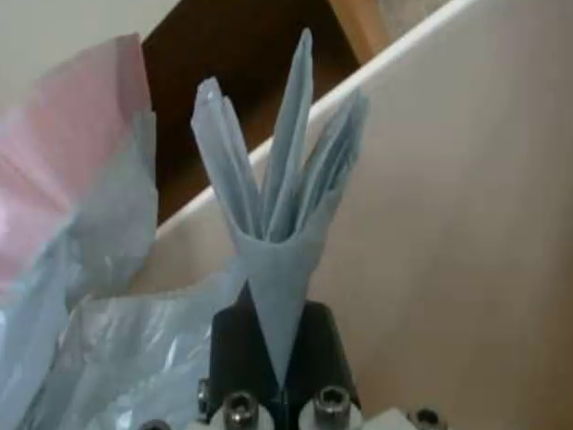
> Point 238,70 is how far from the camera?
69.6 centimeters
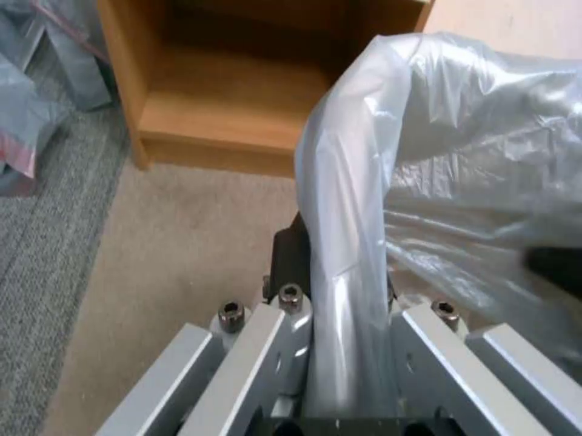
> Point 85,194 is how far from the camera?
47.2 centimeters
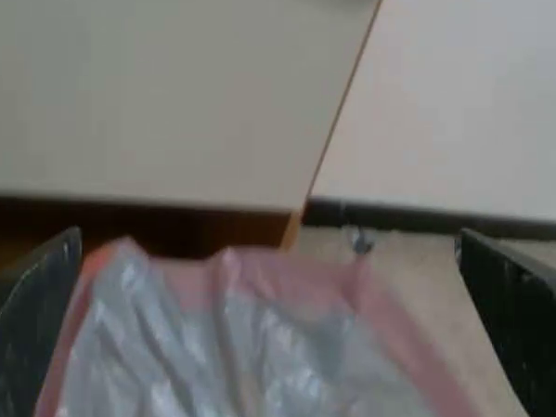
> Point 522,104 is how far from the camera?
99.9 centimeters
